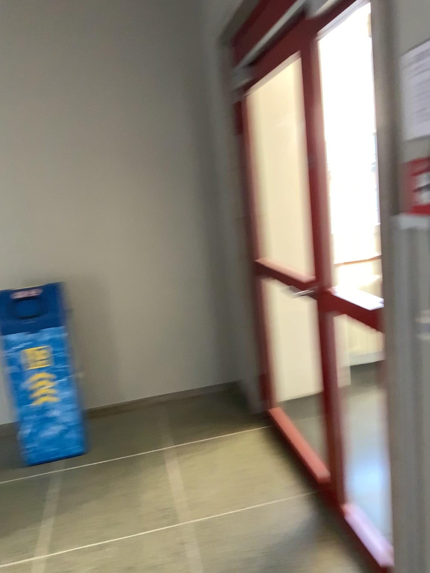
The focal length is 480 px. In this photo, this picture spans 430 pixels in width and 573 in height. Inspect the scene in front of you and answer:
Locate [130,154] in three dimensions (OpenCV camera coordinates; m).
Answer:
(-0.59, -0.90, 3.30)

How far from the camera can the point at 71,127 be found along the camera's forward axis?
319 cm

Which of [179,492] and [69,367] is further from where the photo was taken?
[69,367]

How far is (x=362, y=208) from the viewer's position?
3984 mm

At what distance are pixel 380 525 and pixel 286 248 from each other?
5.86 ft

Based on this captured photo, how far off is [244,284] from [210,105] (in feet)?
4.19

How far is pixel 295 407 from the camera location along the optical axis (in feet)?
10.9

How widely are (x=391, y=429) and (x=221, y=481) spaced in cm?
139

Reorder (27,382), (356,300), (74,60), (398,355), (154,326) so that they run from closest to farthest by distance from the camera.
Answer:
(398,355), (356,300), (27,382), (74,60), (154,326)

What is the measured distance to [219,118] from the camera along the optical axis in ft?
10.9

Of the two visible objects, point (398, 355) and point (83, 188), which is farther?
point (83, 188)

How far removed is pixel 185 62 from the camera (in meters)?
3.26

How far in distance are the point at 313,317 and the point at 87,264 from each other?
165cm

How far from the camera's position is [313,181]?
6.38ft

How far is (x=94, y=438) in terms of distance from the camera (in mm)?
3164

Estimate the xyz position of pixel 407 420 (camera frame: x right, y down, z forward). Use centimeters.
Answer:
(55, 39, 137)

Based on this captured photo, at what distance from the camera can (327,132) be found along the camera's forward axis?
219 centimetres

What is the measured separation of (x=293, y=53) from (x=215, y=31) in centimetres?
132

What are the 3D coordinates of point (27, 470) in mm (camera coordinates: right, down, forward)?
(-1151, 1128, 2910)

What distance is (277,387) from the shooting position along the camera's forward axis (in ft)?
10.6

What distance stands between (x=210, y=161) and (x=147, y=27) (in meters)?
0.96

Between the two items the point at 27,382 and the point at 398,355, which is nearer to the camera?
the point at 398,355

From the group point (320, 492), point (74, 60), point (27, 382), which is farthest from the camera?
point (74, 60)
